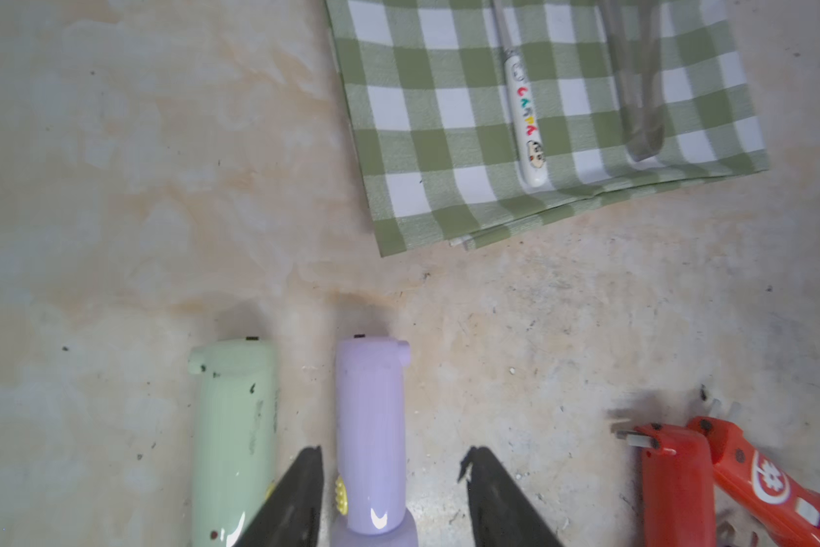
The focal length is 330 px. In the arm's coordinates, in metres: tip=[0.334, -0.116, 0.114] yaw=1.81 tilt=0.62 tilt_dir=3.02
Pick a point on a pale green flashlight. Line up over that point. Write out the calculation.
Pale green flashlight: at (233, 427)
Going straight down, the gripper lands at: (352, 395)
Gap right in the picture ≈ -0.055 m
Gap up in the picture ≈ -0.010 m
Picture right, in the arm's axes = (cos(yaw), sin(yaw)) = (cos(1.81), sin(1.81)) = (-0.237, 0.972)
Picture up, in the arm's axes = (-sin(yaw), cos(yaw)) = (-0.972, -0.237)
Move = gap right · picture right + gap up · picture up = -0.055 · (-0.237, 0.972) + (-0.010) · (-0.972, -0.237) = (0.023, -0.051) m
Goal = tip + move = (0.334, -0.116) + (0.023, -0.051) = (0.357, -0.167) m
Length of the move = √(0.023² + (-0.051)²) = 0.056 m
Lined up to begin with (within 0.02 m)? 0.056 ≥ 0.02, so no
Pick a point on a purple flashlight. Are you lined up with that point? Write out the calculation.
Purple flashlight: at (370, 417)
Going straight down, the gripper lands at: (352, 395)
Gap right in the picture ≈ 0.009 m
Gap up in the picture ≈ -0.010 m
Picture right, in the arm's axes = (cos(yaw), sin(yaw)) = (cos(1.81), sin(1.81)) = (-0.237, 0.972)
Picture up, in the arm's axes = (-sin(yaw), cos(yaw)) = (-0.972, -0.237)
Move = gap right · picture right + gap up · picture up = 0.009 · (-0.237, 0.972) + (-0.010) · (-0.972, -0.237) = (0.008, 0.011) m
Goal = tip + move = (0.334, -0.116) + (0.008, 0.011) = (0.342, -0.105) m
Length of the move = √(0.008² + 0.011²) = 0.014 m
Lined up (within 0.02 m)? 0.014 < 0.02, so yes
